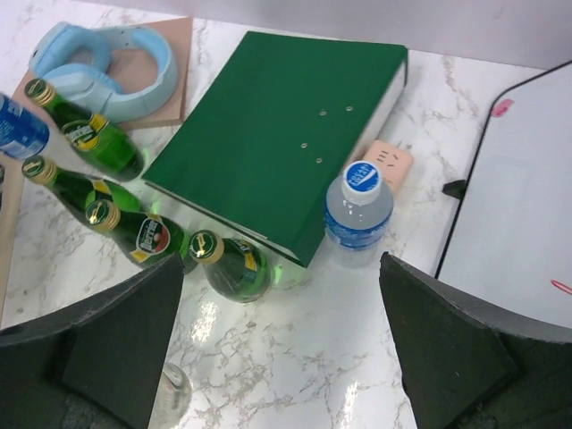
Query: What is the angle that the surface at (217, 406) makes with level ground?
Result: Approximately 0 deg.
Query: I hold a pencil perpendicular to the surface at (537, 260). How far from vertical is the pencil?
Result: Approximately 57 deg.
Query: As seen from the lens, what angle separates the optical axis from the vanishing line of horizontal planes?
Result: Approximately 69 deg.
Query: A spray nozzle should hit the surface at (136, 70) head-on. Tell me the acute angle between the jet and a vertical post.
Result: Approximately 3 deg.
